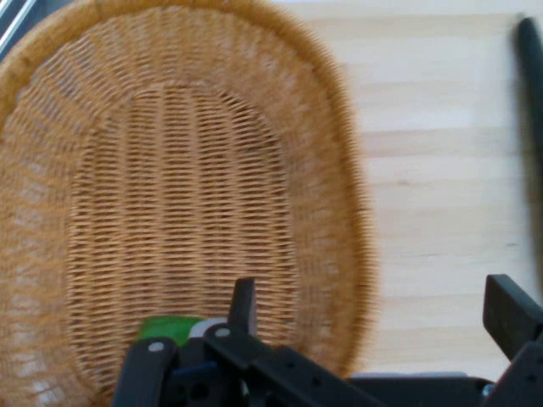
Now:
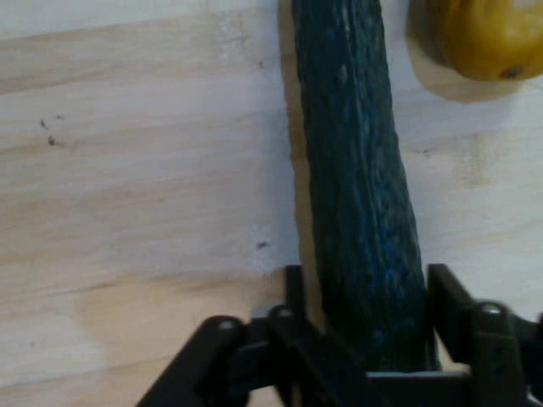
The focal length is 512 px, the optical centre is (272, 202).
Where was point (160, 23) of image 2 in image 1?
[455, 130]
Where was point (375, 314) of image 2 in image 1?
out of view
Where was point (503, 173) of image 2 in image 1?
out of view
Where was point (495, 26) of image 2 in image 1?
out of view
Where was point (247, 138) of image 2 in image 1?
[501, 191]
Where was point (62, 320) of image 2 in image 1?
[413, 266]
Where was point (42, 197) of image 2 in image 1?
[401, 207]
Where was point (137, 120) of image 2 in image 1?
[445, 176]
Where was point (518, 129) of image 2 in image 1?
out of view
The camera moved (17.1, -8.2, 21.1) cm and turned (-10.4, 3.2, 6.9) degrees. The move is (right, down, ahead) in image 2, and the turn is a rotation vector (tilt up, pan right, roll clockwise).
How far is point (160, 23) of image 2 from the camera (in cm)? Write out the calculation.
Same point in image 1: (455, 130)
Lens distortion: small
Without the rotation = (455, 130) rotated by (10.4, -3.2, -6.9) degrees = (415, 13)
Disparity in x = 415 - 160 = 255 px
Pixels from centre = 415 - 272 = 143 px
Depth = (focal length · move right - pixels from centre · move ahead) / disparity = (512 · 17.1 - 143 · 21.1) / 255 = (8755.2 - 3017.3) / 255 = 5737.9 / 255 = 22.5 cm
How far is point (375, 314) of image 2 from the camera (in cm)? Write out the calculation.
Same point in image 1: out of view, so can't triangulate
Depth by eye ≈ 16.7 cm
